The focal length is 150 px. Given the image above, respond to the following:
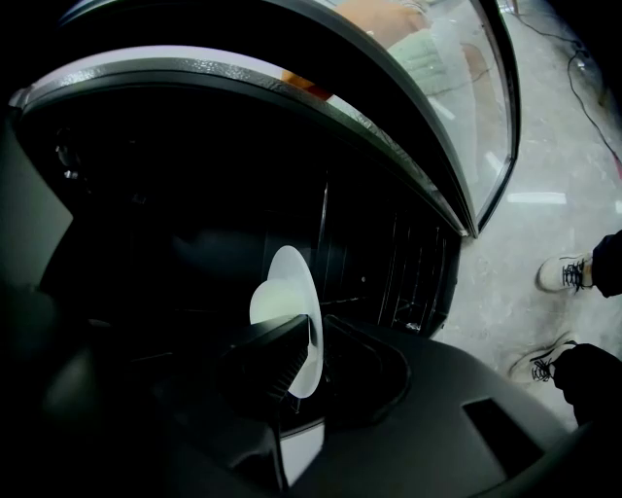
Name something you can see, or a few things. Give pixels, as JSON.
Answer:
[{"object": "small round white plate", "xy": [289, 293]}]

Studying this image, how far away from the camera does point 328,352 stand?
3.38 inches

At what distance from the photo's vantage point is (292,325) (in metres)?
0.08

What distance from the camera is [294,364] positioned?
8.2cm

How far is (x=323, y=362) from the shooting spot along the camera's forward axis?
0.09 m
